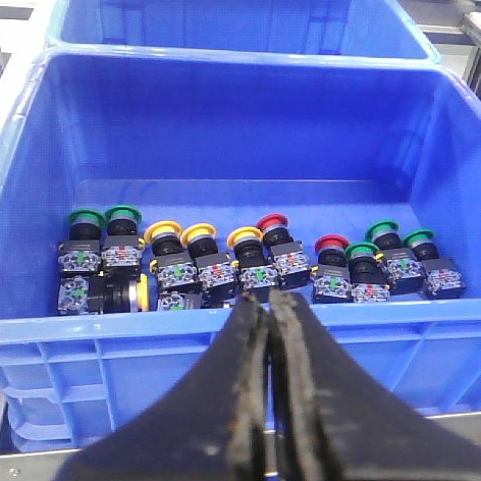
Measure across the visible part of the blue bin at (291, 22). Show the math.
Real span ≈ 42.5 cm
Edges: (55, 10), (416, 27)
Span in pixels = √((416 − 55)² + (27 − 10)²) = 361 px
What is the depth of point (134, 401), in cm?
33.5
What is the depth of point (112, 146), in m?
0.55
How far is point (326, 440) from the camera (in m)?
0.06
